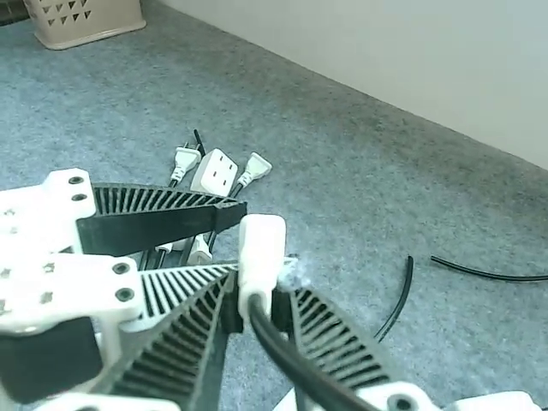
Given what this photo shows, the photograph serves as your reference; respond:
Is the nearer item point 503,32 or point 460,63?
point 503,32

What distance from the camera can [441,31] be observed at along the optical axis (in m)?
0.409

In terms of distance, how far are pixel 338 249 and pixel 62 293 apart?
233 millimetres

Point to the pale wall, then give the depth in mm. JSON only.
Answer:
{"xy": [385, 51], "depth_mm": 461}

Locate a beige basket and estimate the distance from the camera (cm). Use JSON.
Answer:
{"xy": [86, 17], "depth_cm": 48.3}

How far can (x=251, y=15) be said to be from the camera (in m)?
0.564

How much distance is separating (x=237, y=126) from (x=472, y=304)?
10.69 inches

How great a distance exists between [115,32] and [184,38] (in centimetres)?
8.8

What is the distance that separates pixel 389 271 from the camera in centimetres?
30.1

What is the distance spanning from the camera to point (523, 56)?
1.224 feet

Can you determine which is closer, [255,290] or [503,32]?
[255,290]

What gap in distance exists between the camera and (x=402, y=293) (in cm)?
28.5

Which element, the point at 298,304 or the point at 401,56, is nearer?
the point at 298,304

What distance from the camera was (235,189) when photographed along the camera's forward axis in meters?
0.336

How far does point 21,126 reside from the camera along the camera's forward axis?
0.370 meters

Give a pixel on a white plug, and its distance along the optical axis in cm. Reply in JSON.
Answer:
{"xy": [261, 248], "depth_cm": 12.2}

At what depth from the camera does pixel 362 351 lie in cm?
9.1

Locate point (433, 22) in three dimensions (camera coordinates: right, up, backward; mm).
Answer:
(157, 193, -408)

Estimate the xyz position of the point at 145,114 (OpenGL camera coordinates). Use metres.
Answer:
(-0.143, 0.095, -0.400)

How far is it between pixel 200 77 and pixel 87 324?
0.402 m
